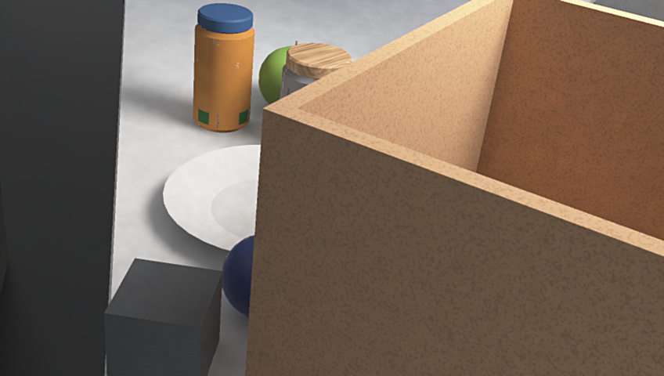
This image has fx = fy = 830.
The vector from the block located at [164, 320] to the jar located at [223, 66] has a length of 401 millimeters.
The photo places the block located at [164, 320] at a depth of 541 millimeters.
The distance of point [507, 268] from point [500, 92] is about 395 millimeters.
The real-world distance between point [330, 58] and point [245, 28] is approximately 96 millimeters.
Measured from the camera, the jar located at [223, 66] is 879 millimeters away.
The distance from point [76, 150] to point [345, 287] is 2025 millimeters.
